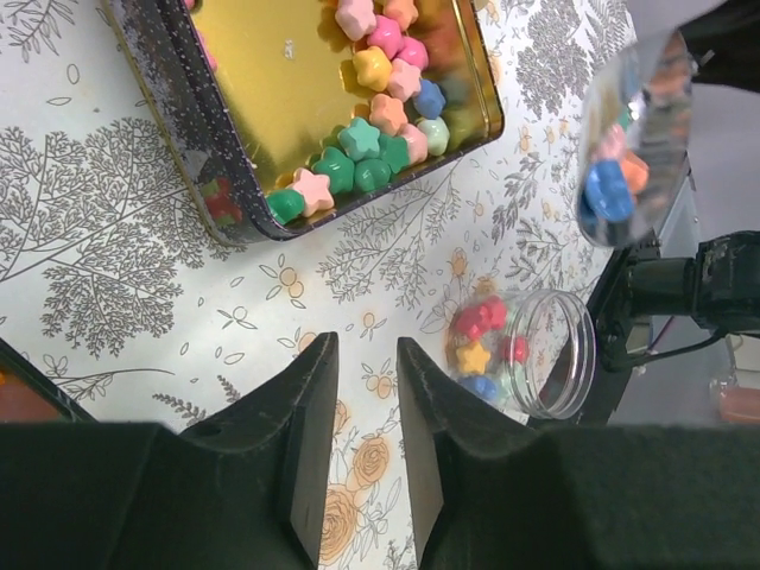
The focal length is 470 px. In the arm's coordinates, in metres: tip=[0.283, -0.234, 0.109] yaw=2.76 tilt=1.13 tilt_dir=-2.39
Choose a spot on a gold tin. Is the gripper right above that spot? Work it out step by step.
Gold tin: pixel (278, 88)
Where the gripper would land: (238, 339)
Gap right in the picture ≈ 0.013 m
Gap up in the picture ≈ 0.124 m
Picture right, in the arm's axes = (cos(yaw), sin(yaw)) = (cos(2.76), sin(2.76)) = (-0.928, 0.372)
Picture up, in the arm's axes = (-sin(yaw), cos(yaw)) = (-0.372, -0.928)
Move = gap right × picture right + gap up × picture up = 0.013 × (-0.928, 0.372) + 0.124 × (-0.372, -0.928) = (-0.058, -0.110) m
Goal = tip + move = (0.283, -0.234) + (-0.058, -0.110) = (0.225, -0.344) m
Distance to move = √((-0.058)² + (-0.110)²) = 0.124 m
Lined up (within 0.02 m)? 0.124 ≥ 0.02, so no
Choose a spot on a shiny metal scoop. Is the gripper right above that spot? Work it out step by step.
Shiny metal scoop: pixel (653, 124)
Where the gripper would land: (238, 339)
Gap right in the picture ≈ 0.119 m
Gap up in the picture ≈ 0.094 m
Picture right, in the arm's axes = (cos(yaw), sin(yaw)) = (cos(2.76), sin(2.76)) = (-0.928, 0.372)
Picture up, in the arm's axes = (-sin(yaw), cos(yaw)) = (-0.372, -0.928)
Move = gap right × picture right + gap up × picture up = 0.119 × (-0.928, 0.372) + 0.094 × (-0.372, -0.928) = (-0.145, -0.043) m
Goal = tip + move = (0.283, -0.234) + (-0.145, -0.043) = (0.138, -0.277) m
Distance to move = √((-0.145)² + (-0.043)²) = 0.151 m
Lined up (within 0.02 m)? 0.151 ≥ 0.02, so no
